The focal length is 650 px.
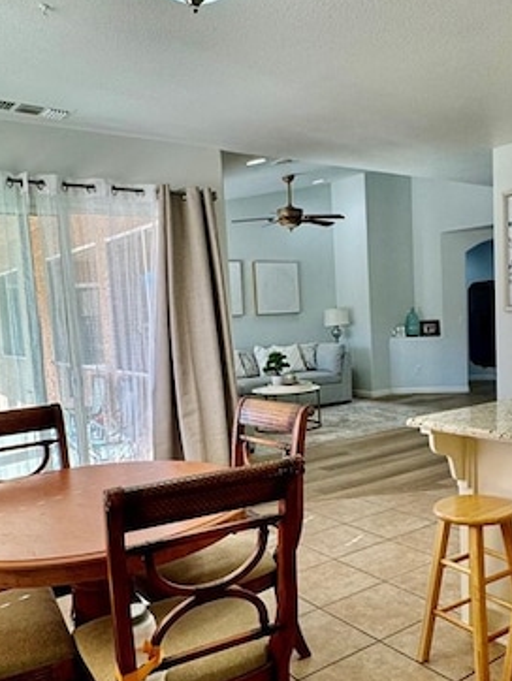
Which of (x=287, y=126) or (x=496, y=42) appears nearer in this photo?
(x=496, y=42)

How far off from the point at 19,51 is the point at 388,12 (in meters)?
1.52

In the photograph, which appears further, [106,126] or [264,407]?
[106,126]

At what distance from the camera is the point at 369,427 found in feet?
22.8

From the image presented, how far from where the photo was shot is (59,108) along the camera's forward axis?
12.2 feet

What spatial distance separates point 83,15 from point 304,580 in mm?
2614

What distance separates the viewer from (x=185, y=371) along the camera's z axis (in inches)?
169

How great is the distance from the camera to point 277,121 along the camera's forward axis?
3.97m

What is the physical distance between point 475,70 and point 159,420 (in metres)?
2.72

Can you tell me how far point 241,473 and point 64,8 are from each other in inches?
73.4

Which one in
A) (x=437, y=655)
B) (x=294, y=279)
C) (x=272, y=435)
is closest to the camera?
(x=437, y=655)

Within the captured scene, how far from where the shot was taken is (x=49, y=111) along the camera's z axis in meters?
3.78

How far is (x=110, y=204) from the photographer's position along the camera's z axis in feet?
13.7

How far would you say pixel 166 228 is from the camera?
4.31 meters

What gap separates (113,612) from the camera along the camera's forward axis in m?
1.44

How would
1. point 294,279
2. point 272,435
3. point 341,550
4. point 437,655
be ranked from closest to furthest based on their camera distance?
point 437,655 → point 272,435 → point 341,550 → point 294,279

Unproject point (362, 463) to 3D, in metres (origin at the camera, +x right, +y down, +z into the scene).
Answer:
(0.96, 1.09, 5.47)

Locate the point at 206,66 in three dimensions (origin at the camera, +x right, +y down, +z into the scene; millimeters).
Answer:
(-193, -1211, 3046)

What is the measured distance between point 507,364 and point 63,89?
3306 mm

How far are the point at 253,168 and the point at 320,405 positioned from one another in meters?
3.16

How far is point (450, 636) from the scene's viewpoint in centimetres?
246

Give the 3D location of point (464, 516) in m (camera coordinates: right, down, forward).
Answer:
(0.73, 0.62, 2.13)

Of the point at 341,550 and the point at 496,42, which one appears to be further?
the point at 341,550
